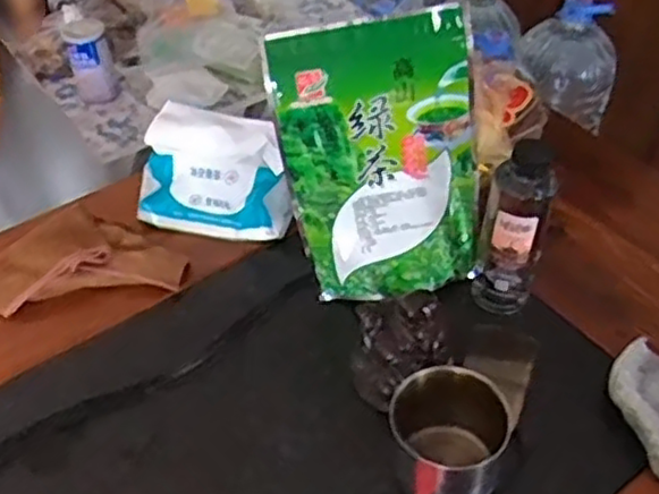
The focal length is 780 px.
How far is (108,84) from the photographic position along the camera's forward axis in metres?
1.274

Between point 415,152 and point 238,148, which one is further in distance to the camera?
point 238,148

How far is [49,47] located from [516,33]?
40.33 inches

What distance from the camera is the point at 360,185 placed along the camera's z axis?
2.376 feet

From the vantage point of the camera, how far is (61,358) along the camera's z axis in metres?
0.714

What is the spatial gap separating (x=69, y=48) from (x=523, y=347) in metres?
0.890

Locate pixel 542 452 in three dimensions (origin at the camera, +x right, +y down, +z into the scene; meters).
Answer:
(0.188, 0.182, 0.691)

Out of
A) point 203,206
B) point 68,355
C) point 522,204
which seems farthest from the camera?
point 203,206

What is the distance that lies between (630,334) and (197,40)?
0.861 m

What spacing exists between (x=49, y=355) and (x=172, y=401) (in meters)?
0.130

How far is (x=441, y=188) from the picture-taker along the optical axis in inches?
28.44

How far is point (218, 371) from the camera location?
0.694 metres

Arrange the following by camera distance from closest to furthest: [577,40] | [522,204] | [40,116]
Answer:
[522,204] → [577,40] → [40,116]

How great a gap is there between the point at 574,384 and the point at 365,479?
20.8 centimetres

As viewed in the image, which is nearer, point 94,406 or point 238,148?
point 94,406

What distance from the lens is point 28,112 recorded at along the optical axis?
1.730m

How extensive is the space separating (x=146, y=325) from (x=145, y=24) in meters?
0.790

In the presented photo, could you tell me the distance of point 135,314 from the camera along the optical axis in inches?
29.62

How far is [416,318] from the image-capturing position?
630mm

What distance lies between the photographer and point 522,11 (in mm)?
1754

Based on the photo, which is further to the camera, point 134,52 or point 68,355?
point 134,52

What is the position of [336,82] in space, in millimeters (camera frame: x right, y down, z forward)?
(6, -140, 663)

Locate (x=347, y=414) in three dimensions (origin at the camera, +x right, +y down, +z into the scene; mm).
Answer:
(16, 142, 668)
